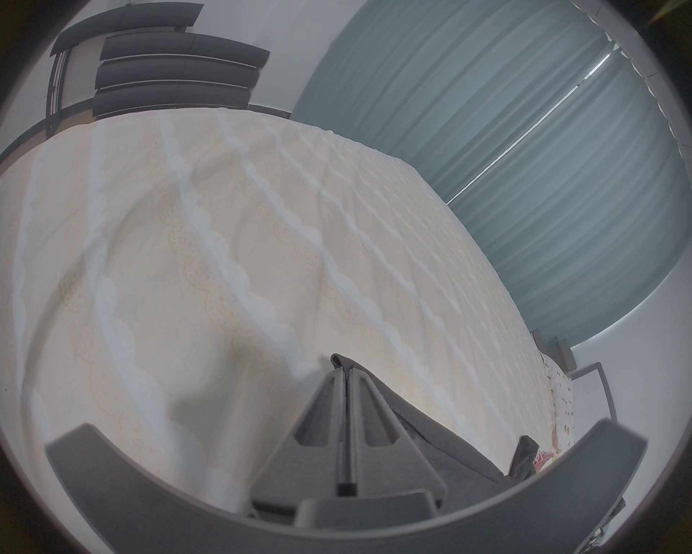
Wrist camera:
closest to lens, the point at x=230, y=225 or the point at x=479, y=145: The point at x=230, y=225.
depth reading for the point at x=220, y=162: 149 mm.
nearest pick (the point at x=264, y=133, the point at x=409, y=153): The point at x=264, y=133.
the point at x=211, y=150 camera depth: 148 mm.
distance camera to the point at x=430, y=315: 213 mm.
